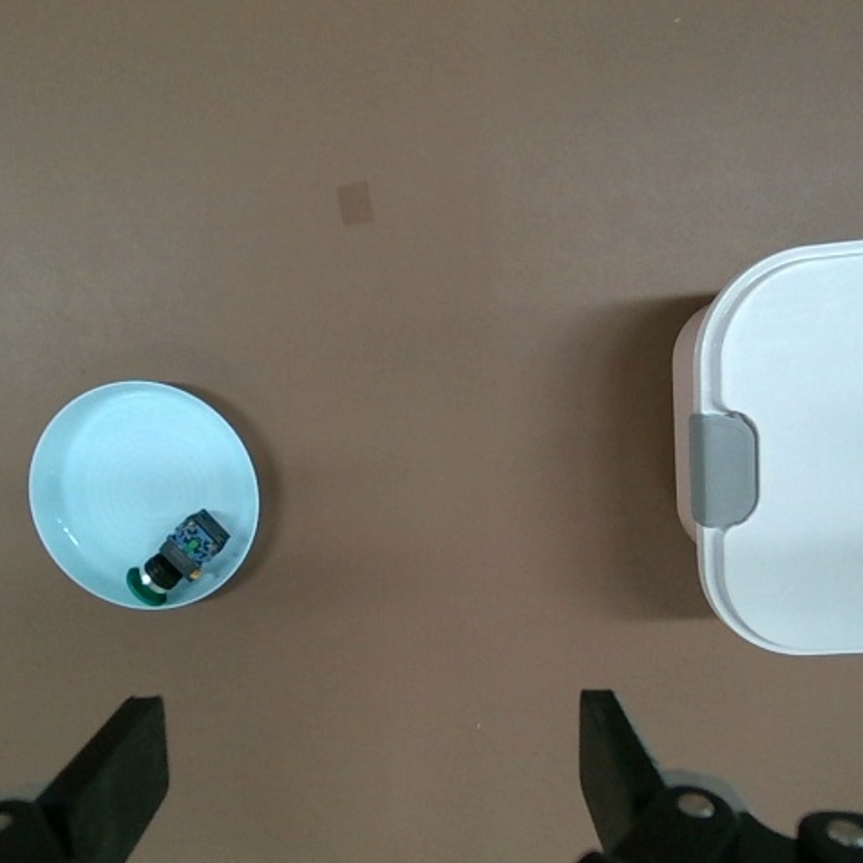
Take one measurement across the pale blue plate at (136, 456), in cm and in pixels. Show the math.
Physical size ≈ 18.7 cm
Edges: (29, 495), (257, 495)
Apparent size = 257 - 29 = 228 px
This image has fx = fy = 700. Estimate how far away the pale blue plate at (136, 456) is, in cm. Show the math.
Depth = focal length · physical size / apparent size = 700 · 18.7 / 228 = 57.4 cm
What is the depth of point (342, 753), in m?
0.602
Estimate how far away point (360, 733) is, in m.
0.598
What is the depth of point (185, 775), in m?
0.612
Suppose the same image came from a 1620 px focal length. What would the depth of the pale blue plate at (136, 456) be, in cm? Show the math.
Depth = focal length · physical size / apparent size = 1620 · 18.7 / 228 = 132.9 cm
